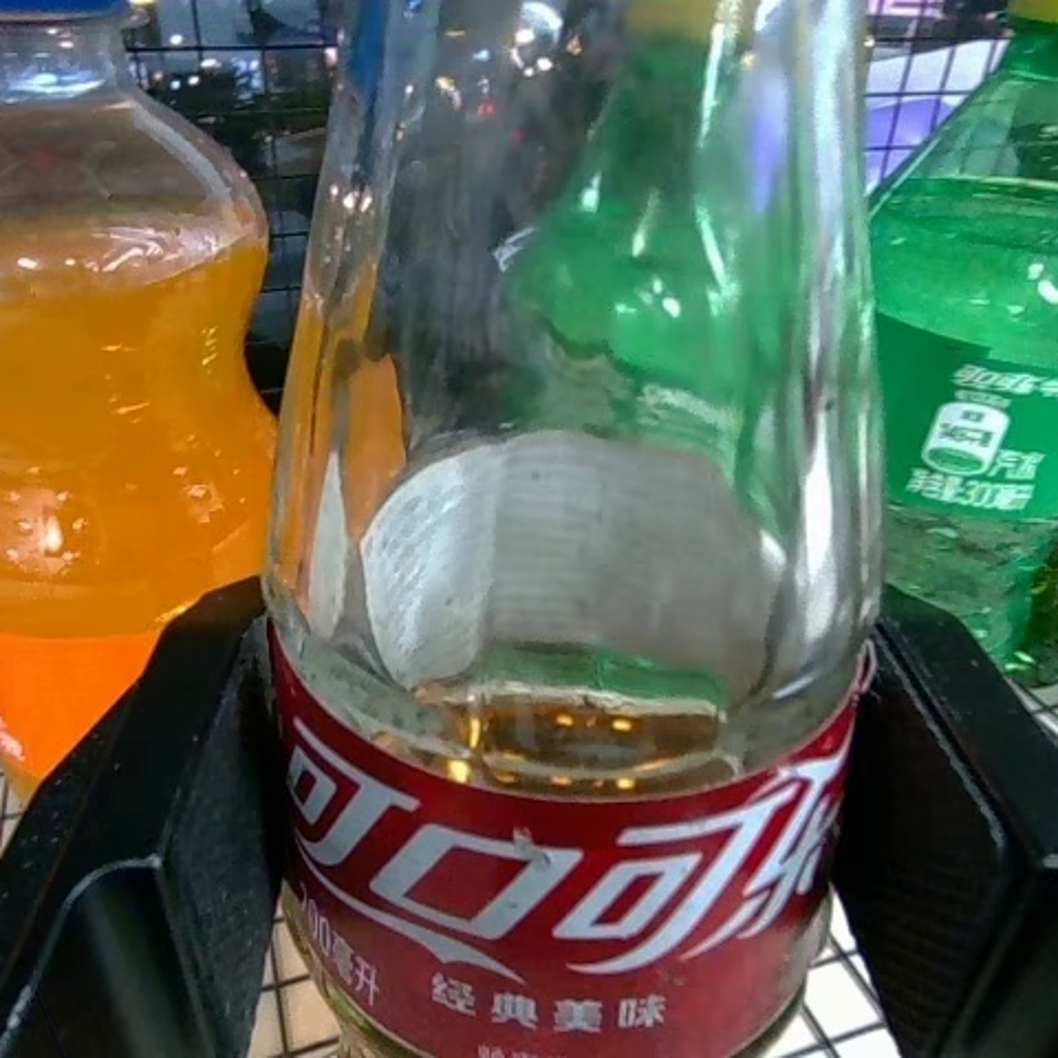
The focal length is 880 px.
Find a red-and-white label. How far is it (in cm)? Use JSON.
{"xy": [497, 924], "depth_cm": 6.1}
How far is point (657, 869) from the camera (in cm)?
5.9
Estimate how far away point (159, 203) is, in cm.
12.2
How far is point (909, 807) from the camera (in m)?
0.066
